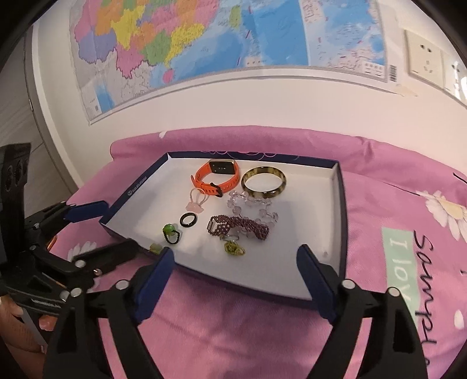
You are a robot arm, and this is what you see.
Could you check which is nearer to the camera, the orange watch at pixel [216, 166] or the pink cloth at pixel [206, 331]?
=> the pink cloth
